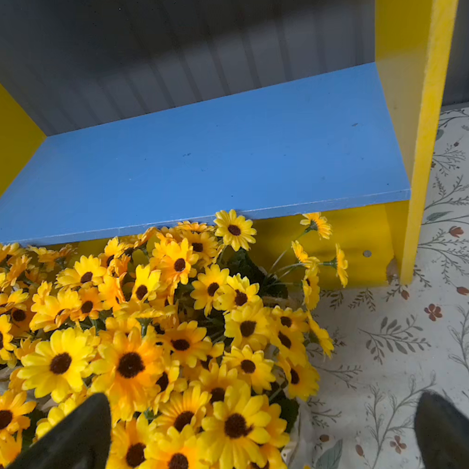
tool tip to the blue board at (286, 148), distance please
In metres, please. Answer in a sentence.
That's about 0.262 m.

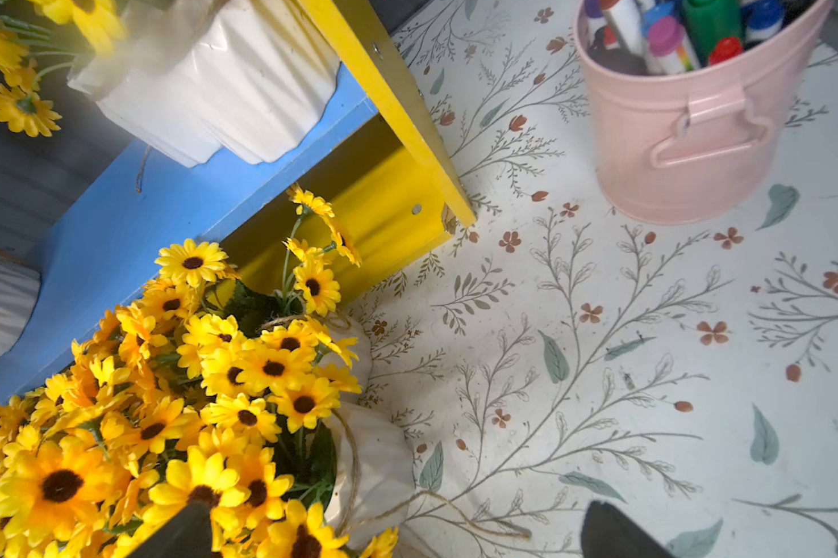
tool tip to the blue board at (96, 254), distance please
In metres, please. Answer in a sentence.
That's about 0.389 m.

